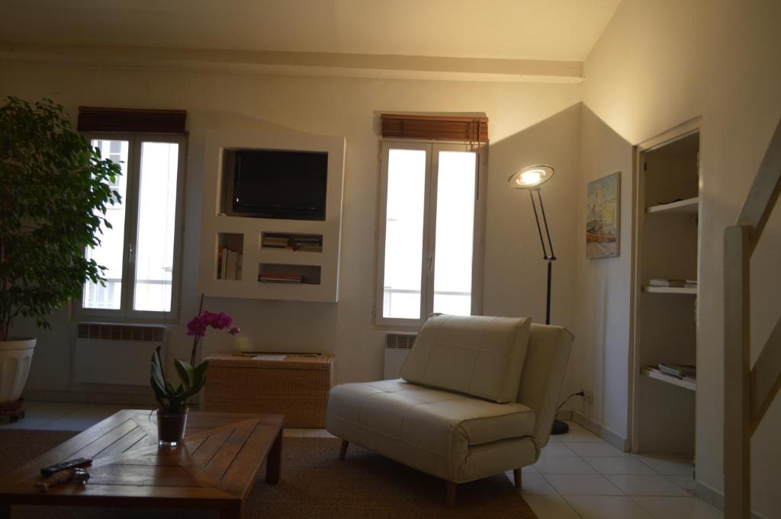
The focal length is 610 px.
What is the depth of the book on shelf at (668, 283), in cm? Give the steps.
Endpoints: (647, 282), (684, 283)
True span ~ 21.3 cm
Apparent span = sqrt((684 - 647)**2 + (283 - 282)**2) = 37 px
Depth = focal length * true span / apparent span = 610 * 21.3 / 37 = 351.2 cm
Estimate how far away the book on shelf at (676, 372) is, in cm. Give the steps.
Endpoints: (657, 368), (695, 373)
True span ~ 21.4 cm
Apparent span = sqrt((695 - 657)**2 + (373 - 368)**2) = 38 px
Depth = focal length * true span / apparent span = 610 * 21.4 / 38 = 343.5 cm
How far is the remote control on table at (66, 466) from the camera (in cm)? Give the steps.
Endpoints: (40, 472), (92, 460)
True span ~ 17.1 cm
Apparent span = sqrt((92 - 40)**2 + (472 - 460)**2) = 53 px
Depth = focal length * true span / apparent span = 610 * 17.1 / 53 = 196.8 cm
